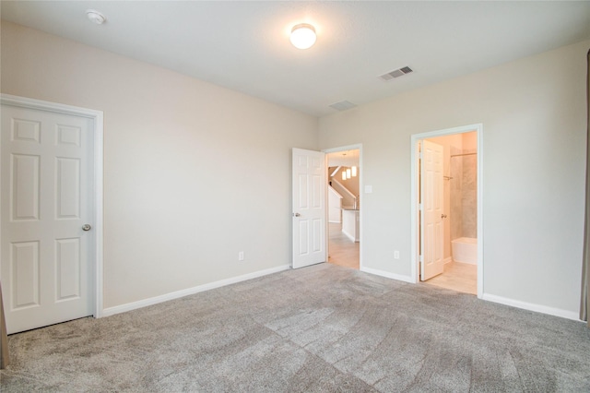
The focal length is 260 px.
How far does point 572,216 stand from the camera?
2617mm

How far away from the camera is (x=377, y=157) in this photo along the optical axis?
416 centimetres

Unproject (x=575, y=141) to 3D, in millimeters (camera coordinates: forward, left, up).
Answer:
(2607, -2833, 553)

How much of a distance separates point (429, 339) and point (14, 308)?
3.71 m

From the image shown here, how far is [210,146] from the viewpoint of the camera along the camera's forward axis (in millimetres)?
3508

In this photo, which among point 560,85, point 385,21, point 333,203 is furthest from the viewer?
point 333,203

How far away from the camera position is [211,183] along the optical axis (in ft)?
11.6

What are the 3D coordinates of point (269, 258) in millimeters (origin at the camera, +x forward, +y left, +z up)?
(4215, 414, -1015)

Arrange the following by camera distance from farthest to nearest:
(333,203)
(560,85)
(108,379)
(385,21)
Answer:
(333,203) > (560,85) > (385,21) > (108,379)

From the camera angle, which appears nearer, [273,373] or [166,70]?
[273,373]

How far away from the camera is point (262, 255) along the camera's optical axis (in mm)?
4113

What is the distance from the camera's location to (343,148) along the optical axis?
4660mm

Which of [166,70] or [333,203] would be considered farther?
[333,203]

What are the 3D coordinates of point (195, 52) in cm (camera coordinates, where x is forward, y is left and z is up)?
(276, 106, 154)

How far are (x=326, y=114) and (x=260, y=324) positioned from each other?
3.76 meters

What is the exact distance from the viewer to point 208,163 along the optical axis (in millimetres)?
3490

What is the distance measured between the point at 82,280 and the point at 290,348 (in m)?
2.26

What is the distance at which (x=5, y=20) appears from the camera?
2250mm

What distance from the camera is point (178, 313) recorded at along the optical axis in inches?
109

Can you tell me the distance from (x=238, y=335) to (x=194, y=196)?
1.80 metres

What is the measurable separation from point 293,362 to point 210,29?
2.93 m

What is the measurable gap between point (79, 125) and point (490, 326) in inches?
179

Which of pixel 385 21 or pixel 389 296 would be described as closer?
pixel 385 21
